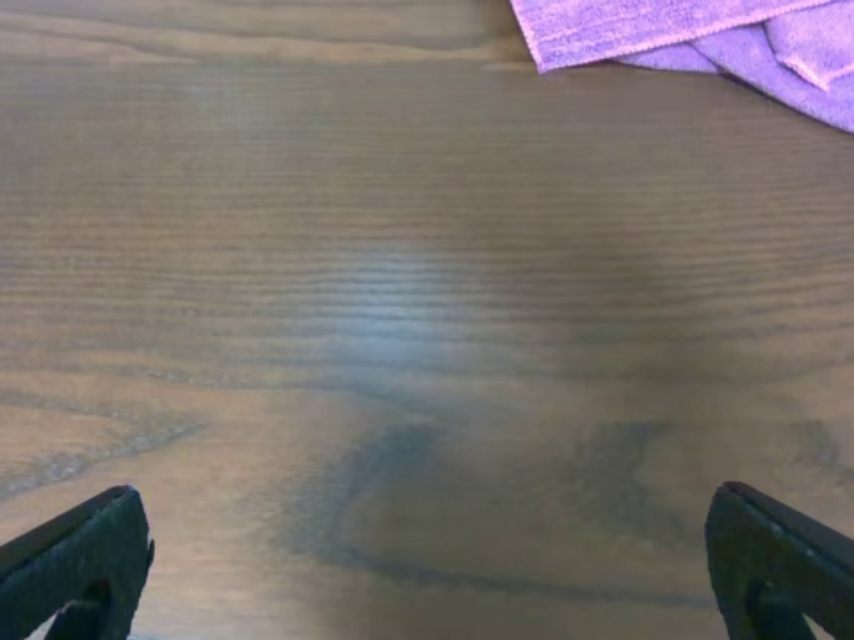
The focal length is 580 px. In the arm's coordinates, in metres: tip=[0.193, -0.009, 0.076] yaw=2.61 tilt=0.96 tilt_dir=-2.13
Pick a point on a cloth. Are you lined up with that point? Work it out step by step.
Cloth: at (840, 56)
Going straight down, the gripper lands at: (407, 583)
Offset right in the picture ~ 0.199 m
Offset up in the picture ~ 0.225 m
Picture right, in the arm's axes = (cos(yaw), sin(yaw)) = (cos(2.61), sin(2.61)) = (-0.862, 0.507)
Picture up, in the arm's axes = (-sin(yaw), cos(yaw)) = (-0.507, -0.862)
Move = offset right * picture right + offset up * picture up = 0.199 * (-0.862, 0.507) + 0.225 * (-0.507, -0.862) = (-0.286, -0.093) m
Target = tip + move = (0.193, -0.009) + (-0.286, -0.093) = (-0.093, -0.102) m
Distance to move = sqrt((-0.286)**2 + (-0.093)**2) = 0.301 m
Lined up (within 0.02 m)? 0.301 >= 0.02, so no
